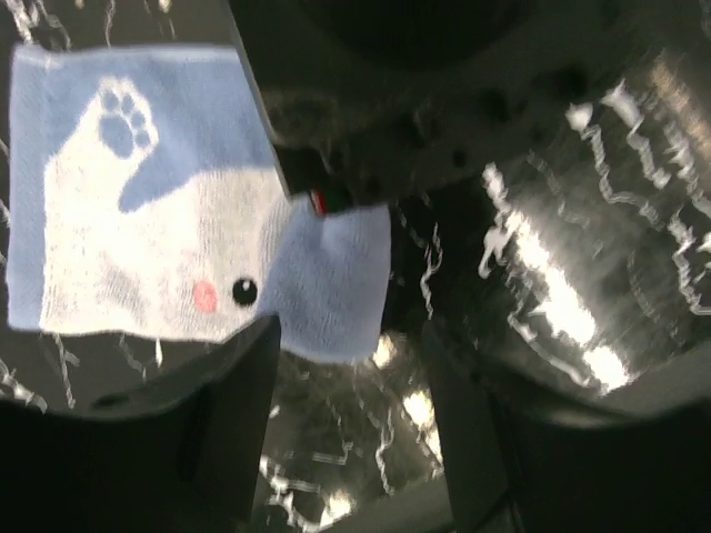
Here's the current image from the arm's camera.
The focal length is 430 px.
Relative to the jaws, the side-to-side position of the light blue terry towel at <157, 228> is 9.3 cm left.
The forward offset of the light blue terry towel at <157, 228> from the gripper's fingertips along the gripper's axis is 6.5 cm.
